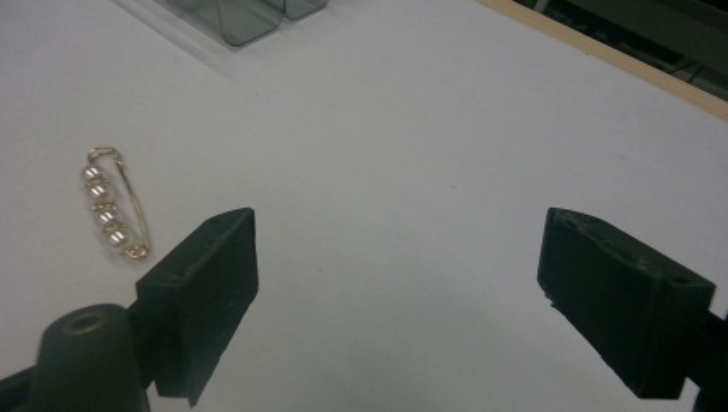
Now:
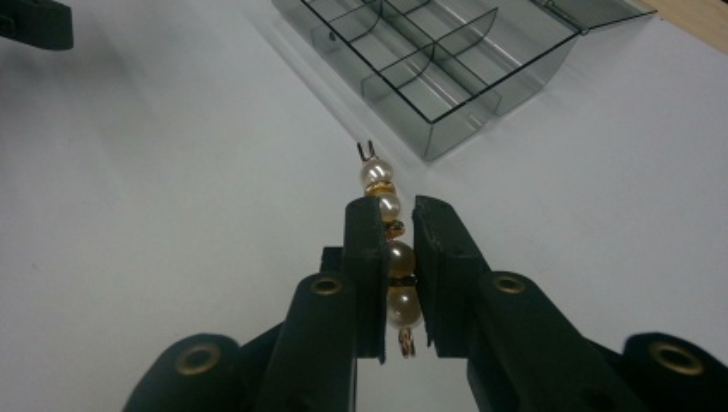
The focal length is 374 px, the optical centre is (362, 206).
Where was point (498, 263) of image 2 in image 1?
[297, 106]
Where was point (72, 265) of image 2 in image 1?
out of view
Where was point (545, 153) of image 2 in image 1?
[331, 42]
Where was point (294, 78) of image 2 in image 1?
out of view
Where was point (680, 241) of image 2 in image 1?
[430, 86]
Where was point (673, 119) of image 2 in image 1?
[422, 24]
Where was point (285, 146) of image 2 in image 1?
[94, 44]
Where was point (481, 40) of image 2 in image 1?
out of view
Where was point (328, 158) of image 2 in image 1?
[140, 51]
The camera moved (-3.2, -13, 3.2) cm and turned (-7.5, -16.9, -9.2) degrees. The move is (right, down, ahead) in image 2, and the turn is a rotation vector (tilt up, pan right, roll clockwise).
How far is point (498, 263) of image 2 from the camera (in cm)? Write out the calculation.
In image 1: (297, 106)
Lens distortion: small
Without the rotation = (297, 106) rotated by (7.5, 16.9, 9.2) degrees = (429, 51)
Disparity in y = 51 − 263 = -212 px
Pixels from centre = 51 − 206 = -155 px
Depth = (focal length × move down − pixels from centre × move ahead) ÷ disparity = (374 × (-13) − (-155) × 3.2) ÷ (-212) = (-4862 − (-496)) ÷ (-212) = -4366 ÷ (-212) = 20.6 cm
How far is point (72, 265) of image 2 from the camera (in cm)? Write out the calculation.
In image 1: out of view, so can't triangulate
Depth ≈ 20.8 cm
